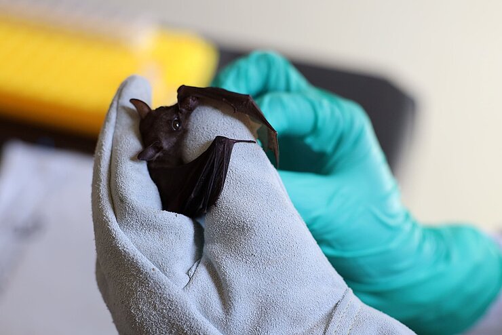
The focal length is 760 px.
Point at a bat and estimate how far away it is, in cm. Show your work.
Location: (209, 164)
Endpoints: (162, 207), (230, 92)
Apparent span = sqrt((230 - 162)^2 + (207 - 92)^2) = 134 px
True span: about 6.3 cm
Distance = focal length * true span / apparent span = 760 * 6.3 / 134 = 35.7 cm
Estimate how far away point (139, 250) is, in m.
0.328
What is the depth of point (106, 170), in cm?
34.8
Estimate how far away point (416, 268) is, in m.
0.460
